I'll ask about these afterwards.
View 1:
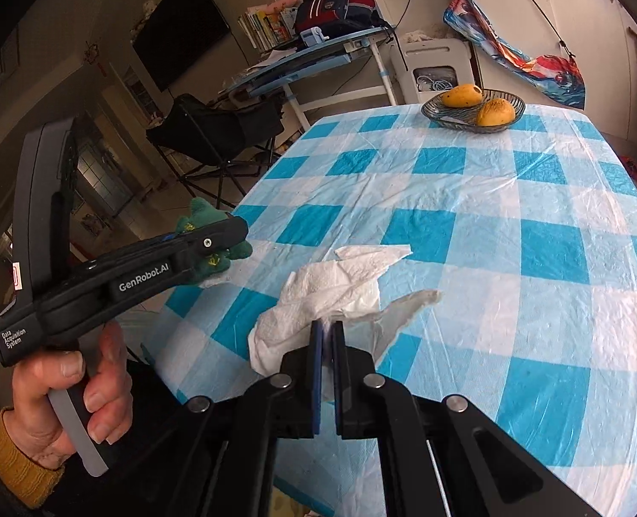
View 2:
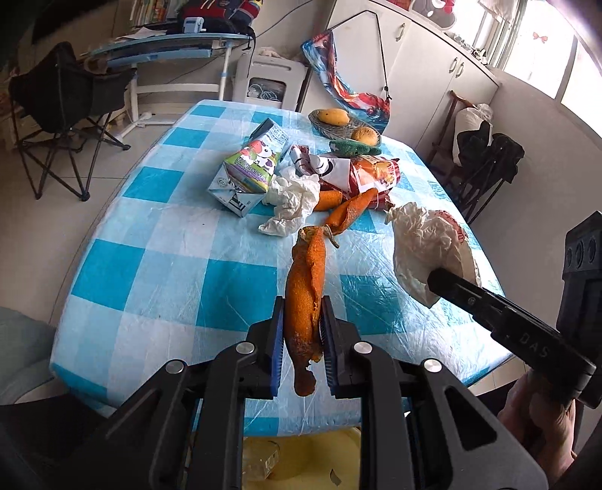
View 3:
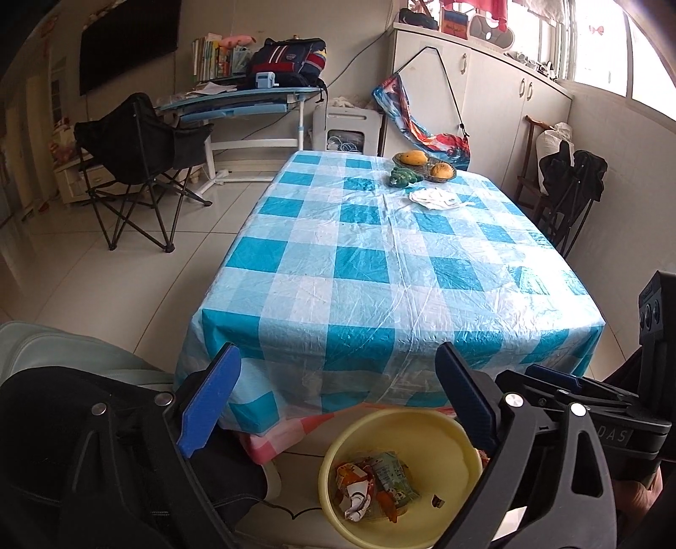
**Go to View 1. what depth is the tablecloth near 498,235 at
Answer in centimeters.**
15.7 cm

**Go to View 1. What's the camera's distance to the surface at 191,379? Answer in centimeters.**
18.4 cm

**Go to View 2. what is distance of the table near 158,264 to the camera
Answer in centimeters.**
15.2 cm

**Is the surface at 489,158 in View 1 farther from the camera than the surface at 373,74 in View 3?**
no

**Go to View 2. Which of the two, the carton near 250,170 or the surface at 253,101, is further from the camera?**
the surface at 253,101

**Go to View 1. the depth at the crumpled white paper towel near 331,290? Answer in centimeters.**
12.7 cm

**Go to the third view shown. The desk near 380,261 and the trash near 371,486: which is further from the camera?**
the trash

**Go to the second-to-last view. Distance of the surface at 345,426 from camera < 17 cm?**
yes

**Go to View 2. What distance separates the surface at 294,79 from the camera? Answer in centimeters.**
96.7 cm

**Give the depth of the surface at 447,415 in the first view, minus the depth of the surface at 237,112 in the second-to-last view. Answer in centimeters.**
-30.2 cm

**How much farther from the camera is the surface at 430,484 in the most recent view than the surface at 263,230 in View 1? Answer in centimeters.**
5.0 cm

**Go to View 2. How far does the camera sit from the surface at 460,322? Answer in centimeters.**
18.6 cm

